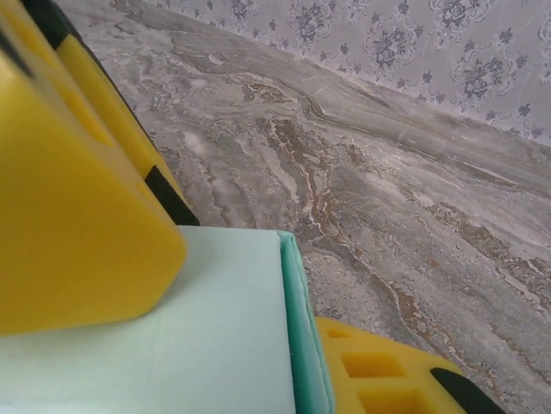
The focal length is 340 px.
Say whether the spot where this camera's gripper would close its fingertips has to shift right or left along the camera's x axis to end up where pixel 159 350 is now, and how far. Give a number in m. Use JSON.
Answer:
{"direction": "left", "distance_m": 0.019}

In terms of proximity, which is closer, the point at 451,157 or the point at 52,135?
the point at 52,135

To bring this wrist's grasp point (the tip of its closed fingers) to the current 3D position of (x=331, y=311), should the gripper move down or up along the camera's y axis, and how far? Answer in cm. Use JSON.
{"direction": "down", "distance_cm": 2.0}

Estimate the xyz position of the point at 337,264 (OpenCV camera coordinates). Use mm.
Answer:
(37, 34, 202)

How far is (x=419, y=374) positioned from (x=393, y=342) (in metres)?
0.013

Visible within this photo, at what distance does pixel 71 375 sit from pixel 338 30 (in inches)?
19.24

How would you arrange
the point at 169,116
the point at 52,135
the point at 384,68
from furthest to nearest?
the point at 384,68 → the point at 169,116 → the point at 52,135

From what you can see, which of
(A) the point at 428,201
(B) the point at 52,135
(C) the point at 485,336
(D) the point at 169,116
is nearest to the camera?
(B) the point at 52,135

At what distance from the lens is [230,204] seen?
22.6 cm

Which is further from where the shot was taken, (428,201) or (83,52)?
(428,201)

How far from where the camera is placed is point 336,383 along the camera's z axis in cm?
6.0

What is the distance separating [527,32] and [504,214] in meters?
0.226

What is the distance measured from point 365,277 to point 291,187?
0.086 metres

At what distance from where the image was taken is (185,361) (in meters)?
0.051

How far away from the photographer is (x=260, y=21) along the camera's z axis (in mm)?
496

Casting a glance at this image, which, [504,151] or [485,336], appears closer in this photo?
[485,336]

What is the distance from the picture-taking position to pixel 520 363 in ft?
0.562

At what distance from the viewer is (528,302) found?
201 millimetres

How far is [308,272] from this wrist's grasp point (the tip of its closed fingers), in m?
0.103

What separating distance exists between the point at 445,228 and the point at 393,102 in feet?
0.660

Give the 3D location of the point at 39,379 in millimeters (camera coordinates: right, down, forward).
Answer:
(-33, 23, 46)

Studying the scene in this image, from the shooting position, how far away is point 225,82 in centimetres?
36.3

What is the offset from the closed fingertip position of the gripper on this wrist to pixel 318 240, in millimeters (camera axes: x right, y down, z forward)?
(26, -15, 121)

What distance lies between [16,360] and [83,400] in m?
0.012

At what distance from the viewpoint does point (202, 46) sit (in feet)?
1.415

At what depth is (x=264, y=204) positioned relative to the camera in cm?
23.1

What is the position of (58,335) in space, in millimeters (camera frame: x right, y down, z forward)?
(-33, 20, 51)
